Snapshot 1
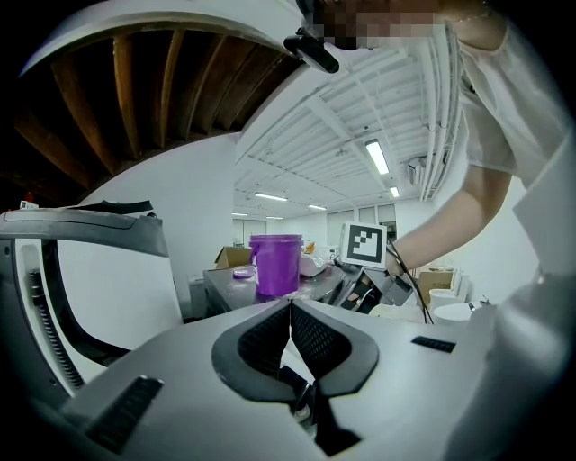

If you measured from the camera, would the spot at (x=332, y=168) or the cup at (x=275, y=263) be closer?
the cup at (x=275, y=263)
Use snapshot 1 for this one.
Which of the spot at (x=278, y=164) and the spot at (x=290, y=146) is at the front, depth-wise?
the spot at (x=290, y=146)
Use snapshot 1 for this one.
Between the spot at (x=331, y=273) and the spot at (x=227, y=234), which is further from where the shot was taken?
the spot at (x=227, y=234)
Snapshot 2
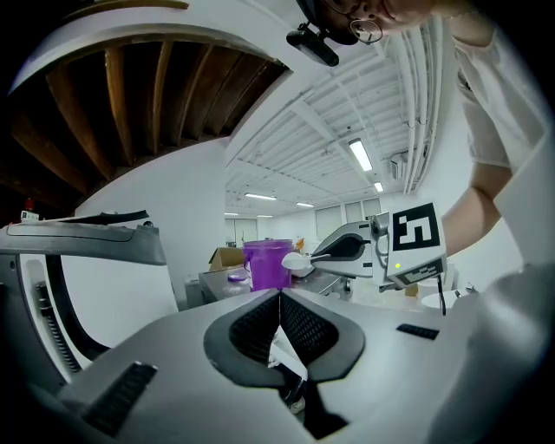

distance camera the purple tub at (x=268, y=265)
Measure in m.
0.35 m
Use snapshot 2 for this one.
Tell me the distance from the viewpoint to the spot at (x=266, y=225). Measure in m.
6.06 m
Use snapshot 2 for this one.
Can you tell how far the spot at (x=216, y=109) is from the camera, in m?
1.12 m
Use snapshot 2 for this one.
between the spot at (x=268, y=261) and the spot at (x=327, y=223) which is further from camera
the spot at (x=327, y=223)
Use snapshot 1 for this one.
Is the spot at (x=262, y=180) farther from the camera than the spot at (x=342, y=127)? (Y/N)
Y
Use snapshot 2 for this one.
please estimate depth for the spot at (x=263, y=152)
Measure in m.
2.39 m
